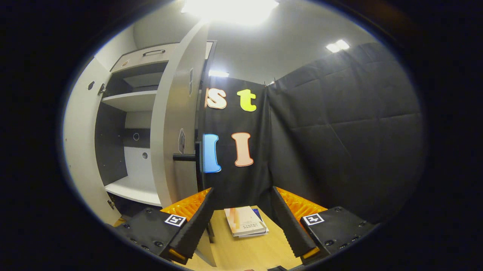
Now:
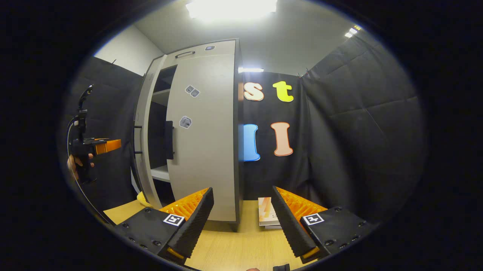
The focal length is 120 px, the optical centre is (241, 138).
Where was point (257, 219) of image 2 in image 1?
[229, 230]
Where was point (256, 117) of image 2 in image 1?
[217, 126]
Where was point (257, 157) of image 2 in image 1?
[218, 168]
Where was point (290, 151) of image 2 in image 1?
[251, 161]
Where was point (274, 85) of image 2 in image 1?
[238, 93]
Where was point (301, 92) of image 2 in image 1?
[264, 102]
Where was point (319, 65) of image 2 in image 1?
[288, 76]
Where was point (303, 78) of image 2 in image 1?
[268, 88]
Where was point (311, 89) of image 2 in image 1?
[275, 100]
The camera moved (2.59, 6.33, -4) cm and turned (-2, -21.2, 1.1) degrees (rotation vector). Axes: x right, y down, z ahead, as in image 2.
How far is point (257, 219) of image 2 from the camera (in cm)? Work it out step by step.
Same point in image 1: (229, 230)
Lens distortion: too large to triangulate
Estimated depth ≈ 54.7 cm
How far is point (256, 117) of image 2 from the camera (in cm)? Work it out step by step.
Same point in image 1: (217, 126)
Lens distortion: small
With the camera's turn undone = (217, 126) rotated by (2, 21.2, -1.1) degrees = (262, 122)
Shift in x = 262 - 256 = 6 px, too small to triangulate
Estimated depth ≈ 98.7 cm
